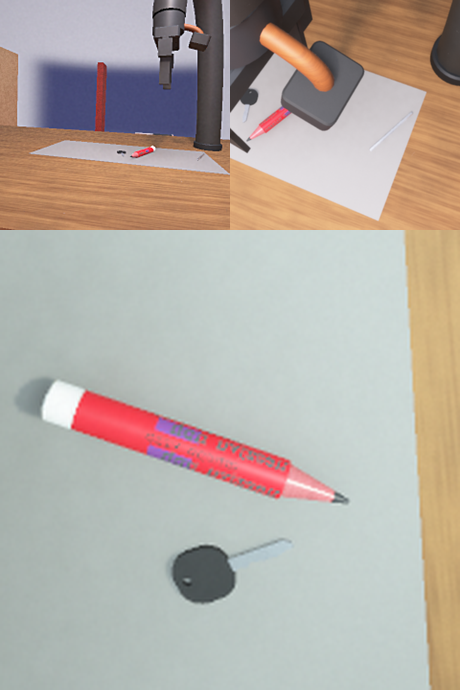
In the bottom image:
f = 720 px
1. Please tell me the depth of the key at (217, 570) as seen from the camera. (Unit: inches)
approx. 12.5 inches
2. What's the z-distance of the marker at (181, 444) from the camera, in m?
approx. 0.281 meters
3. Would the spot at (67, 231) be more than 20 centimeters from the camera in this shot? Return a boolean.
true
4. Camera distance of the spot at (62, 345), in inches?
approx. 11.2 inches
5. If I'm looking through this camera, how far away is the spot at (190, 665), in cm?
approx. 34.4 centimeters
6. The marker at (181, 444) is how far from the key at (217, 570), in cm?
approx. 6.6 centimeters
